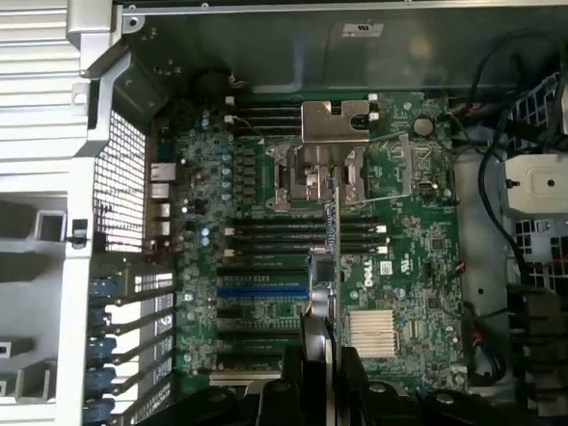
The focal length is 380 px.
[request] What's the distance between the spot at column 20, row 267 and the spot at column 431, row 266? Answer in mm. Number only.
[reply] 411
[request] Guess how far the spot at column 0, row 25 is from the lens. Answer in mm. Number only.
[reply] 449
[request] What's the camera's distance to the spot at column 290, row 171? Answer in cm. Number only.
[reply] 39.0
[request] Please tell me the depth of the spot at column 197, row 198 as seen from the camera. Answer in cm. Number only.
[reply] 39.3
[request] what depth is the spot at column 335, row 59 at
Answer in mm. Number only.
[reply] 341
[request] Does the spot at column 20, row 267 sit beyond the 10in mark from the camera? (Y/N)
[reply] Y
